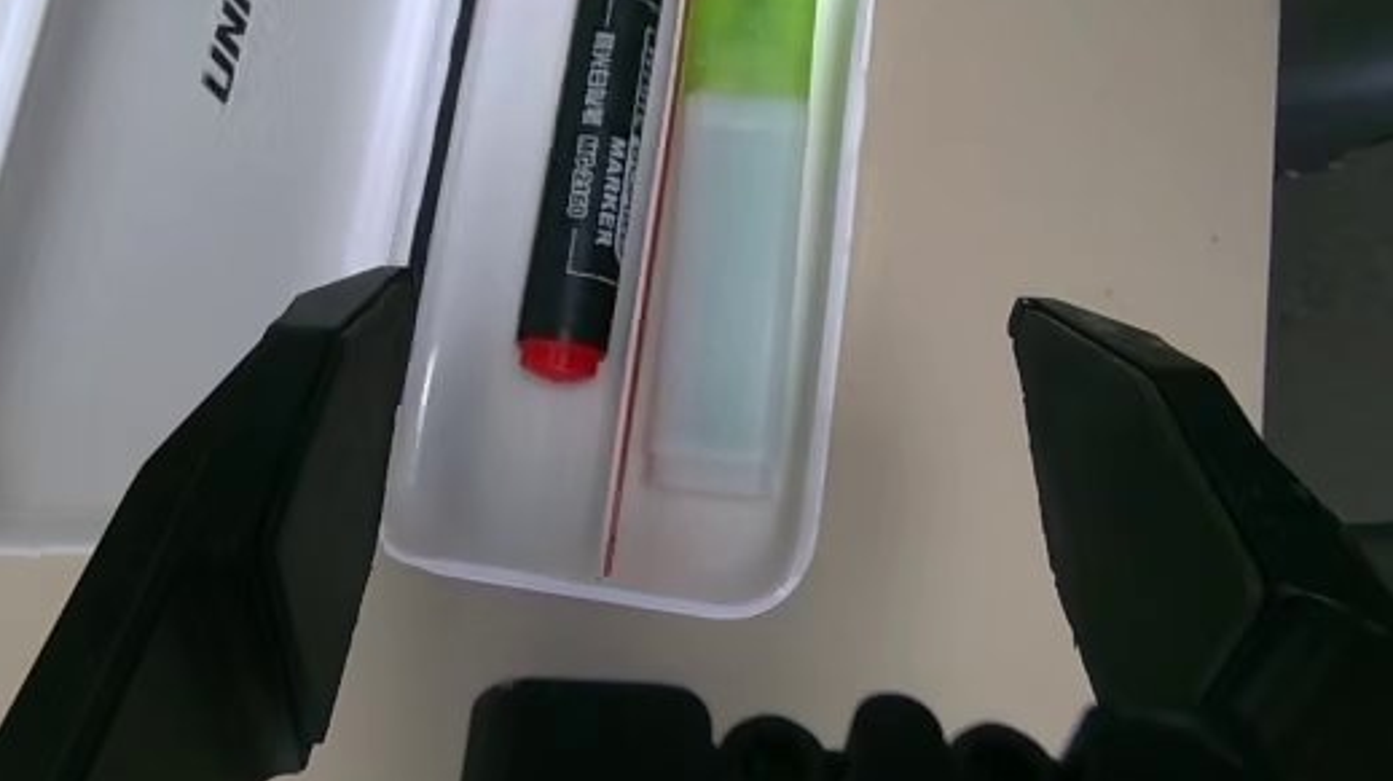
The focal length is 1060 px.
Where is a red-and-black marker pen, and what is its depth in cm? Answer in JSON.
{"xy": [578, 234], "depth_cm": 20.7}
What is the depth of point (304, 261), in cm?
19.6
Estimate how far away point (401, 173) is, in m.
0.22
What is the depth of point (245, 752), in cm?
8.4
